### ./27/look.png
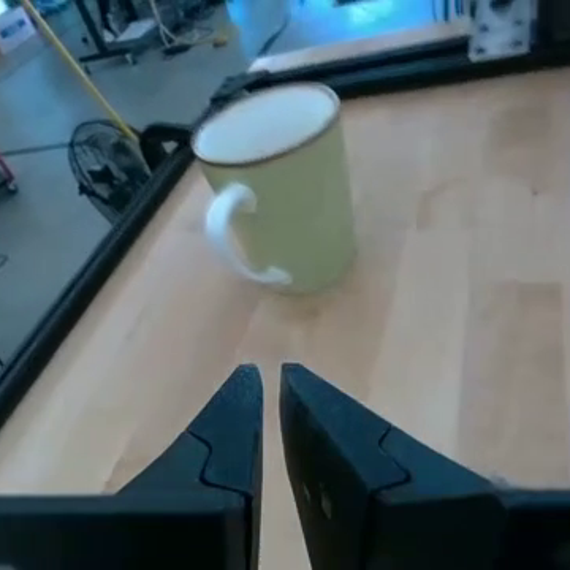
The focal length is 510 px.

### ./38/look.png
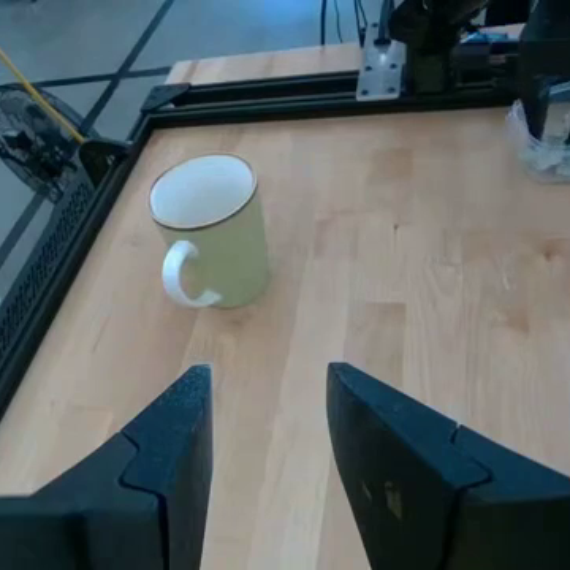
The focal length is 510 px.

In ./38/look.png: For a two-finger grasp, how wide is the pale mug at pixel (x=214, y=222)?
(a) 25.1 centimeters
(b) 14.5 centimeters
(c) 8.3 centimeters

c

